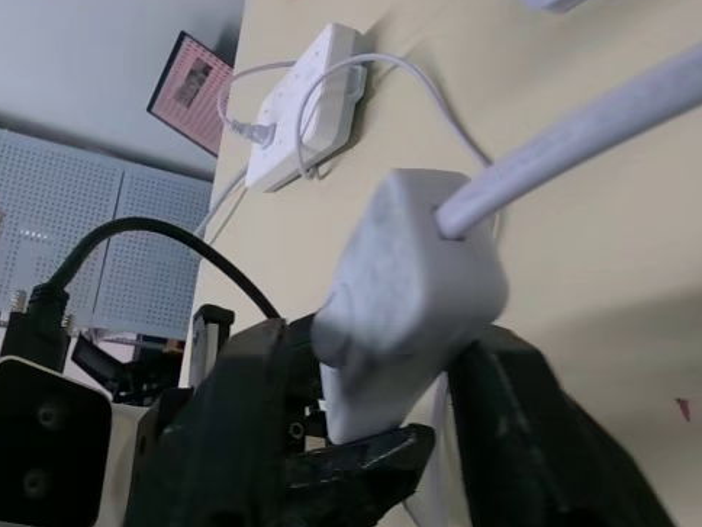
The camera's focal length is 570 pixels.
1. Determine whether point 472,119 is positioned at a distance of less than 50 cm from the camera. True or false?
True
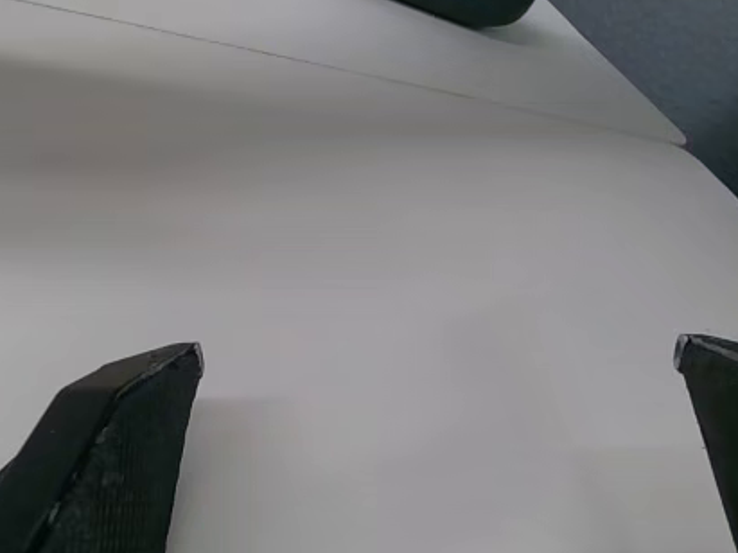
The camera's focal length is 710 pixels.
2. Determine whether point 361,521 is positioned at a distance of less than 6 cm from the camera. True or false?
False
